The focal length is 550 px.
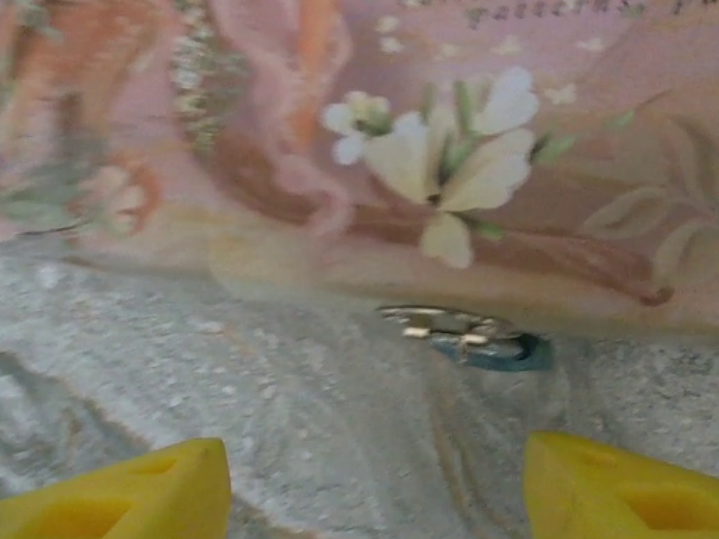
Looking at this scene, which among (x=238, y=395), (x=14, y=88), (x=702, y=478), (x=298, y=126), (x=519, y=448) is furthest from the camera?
(x=238, y=395)

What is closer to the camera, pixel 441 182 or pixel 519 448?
pixel 441 182

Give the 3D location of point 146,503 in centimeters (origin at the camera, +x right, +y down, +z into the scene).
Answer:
(-2.7, 3.0, 7.0)

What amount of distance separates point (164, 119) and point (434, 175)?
57 millimetres

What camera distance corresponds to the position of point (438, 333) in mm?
99

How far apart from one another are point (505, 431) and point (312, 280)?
94mm

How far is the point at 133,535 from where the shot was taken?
64mm

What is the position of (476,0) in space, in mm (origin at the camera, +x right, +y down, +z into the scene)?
(19, -45, 89)

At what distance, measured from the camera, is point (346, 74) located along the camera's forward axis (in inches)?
3.77

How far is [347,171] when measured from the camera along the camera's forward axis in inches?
3.67

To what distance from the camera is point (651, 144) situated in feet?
0.251

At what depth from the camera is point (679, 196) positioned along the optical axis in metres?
0.074

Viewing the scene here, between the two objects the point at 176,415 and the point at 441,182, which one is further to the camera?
the point at 176,415

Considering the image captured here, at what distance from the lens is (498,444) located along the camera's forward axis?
0.159 meters

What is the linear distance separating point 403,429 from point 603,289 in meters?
0.106

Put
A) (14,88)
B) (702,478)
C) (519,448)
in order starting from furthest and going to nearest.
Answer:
1. (519,448)
2. (14,88)
3. (702,478)

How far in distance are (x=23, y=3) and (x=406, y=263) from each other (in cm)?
11.2

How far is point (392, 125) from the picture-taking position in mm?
91

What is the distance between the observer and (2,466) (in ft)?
0.739

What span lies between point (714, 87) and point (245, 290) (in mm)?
81

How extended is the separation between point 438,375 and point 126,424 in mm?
120

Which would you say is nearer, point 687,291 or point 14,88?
point 687,291

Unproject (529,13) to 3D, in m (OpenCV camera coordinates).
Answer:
(0.027, -0.041, 0.085)
